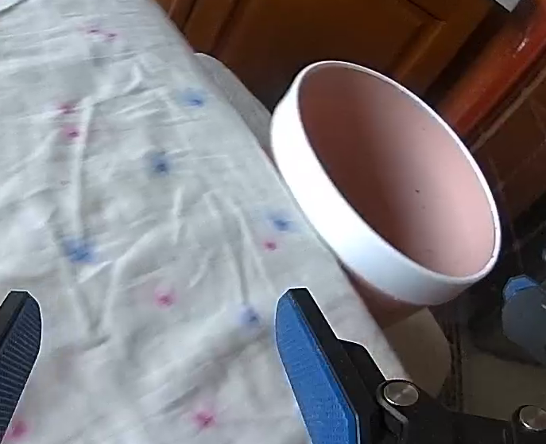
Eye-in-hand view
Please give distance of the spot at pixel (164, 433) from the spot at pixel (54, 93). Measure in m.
~0.190 metres
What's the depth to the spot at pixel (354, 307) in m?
~0.274 metres
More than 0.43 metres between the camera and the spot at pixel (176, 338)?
no
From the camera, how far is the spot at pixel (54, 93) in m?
~0.249 metres
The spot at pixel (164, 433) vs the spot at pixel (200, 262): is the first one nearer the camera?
yes
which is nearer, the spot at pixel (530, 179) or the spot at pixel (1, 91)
the spot at pixel (1, 91)
